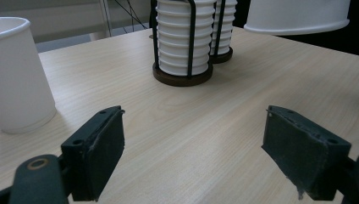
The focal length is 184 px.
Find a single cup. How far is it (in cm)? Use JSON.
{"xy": [23, 76], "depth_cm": 18.2}
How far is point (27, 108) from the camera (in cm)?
19.7
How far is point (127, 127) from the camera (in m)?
0.219
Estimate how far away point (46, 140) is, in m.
0.201
